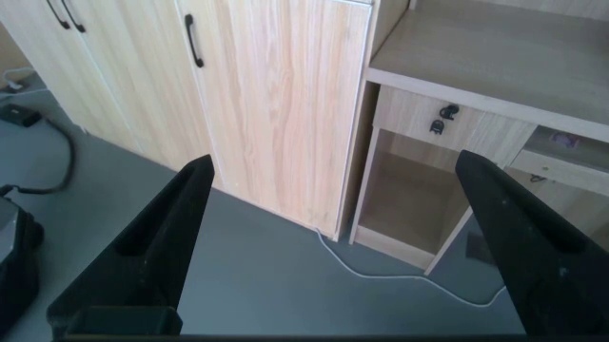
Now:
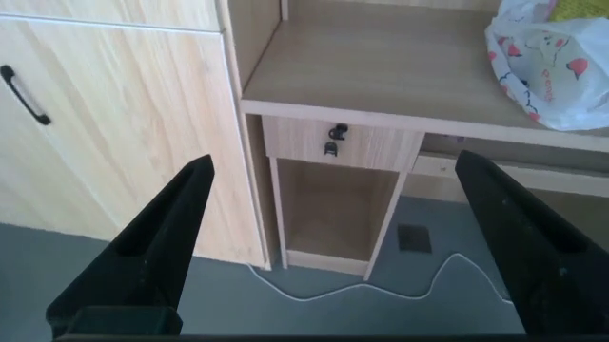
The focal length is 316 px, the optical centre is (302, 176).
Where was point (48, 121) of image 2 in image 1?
[201, 64]
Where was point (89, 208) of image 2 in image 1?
[202, 149]
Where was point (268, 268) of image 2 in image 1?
[335, 239]
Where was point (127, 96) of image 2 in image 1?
[272, 51]
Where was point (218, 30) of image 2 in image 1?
[369, 3]
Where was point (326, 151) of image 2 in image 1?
[432, 128]
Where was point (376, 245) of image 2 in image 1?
[448, 238]
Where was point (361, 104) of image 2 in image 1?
[478, 89]
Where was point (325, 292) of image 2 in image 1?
[385, 274]
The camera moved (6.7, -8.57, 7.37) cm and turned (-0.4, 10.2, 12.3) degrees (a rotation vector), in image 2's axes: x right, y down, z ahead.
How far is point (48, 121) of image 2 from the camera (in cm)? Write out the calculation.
In image 1: (201, 64)
Lens distortion: small
Corrected for the turn = (201, 64) rotated by (0.4, -10.2, -12.3) degrees = (110, 84)
Parallax in x = 110 - 48 = 62 px
Pixels from centre = 110 - 302 = -192 px
Depth = (focal length * move right - pixels from centre * move ahead) / parallax = (316 * 6.7 - (-192) * 7.37) / 62 = (2117.2 - (-1415.04)) / 62 = 3532.24 / 62 = 57.0 cm
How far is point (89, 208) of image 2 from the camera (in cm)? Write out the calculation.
In image 1: (202, 149)
Lens distortion: small
Corrected for the turn = (202, 149) rotated by (0.4, -10.2, -12.3) degrees = (132, 175)
Parallax in x = 132 - 89 = 43 px
Pixels from centre = 132 - 302 = -170 px
Depth = (focal length * move right - pixels from centre * move ahead) / parallax = (316 * 6.7 - (-170) * 7.37) / 43 = (2117.2 - (-1252.9)) / 43 = 3370.1 / 43 = 78.4 cm
